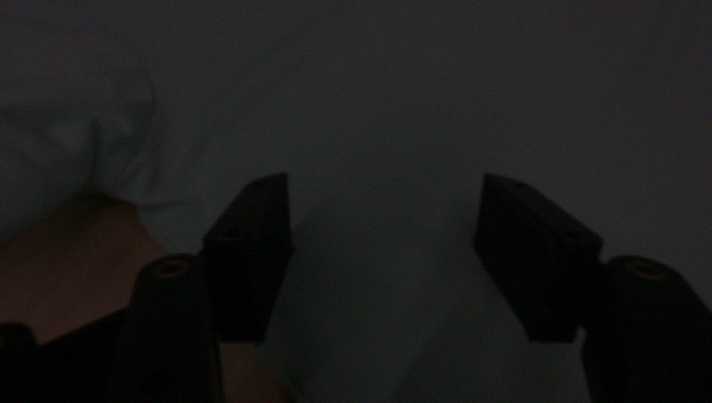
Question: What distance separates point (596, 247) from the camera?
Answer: 0.072 m.

